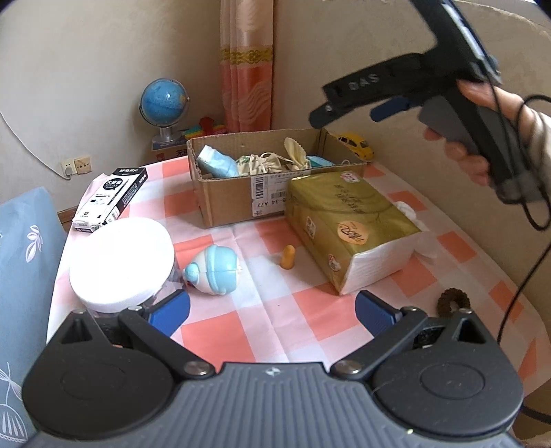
**Counting pixel columns from the left edge, does the orange earplug sit in a higher-numbered column than the white-lidded jar?
A: yes
B: no**
A: yes

**If the image's left-right axis were kept as is, which side of the orange earplug would the white-lidded jar be on: left or right?
A: left
B: right**
A: left

**Which of the blue-white toy or the gold tissue pack could be photographed in full against the smaller backdrop?
A: the blue-white toy
B: the gold tissue pack**
A: the blue-white toy

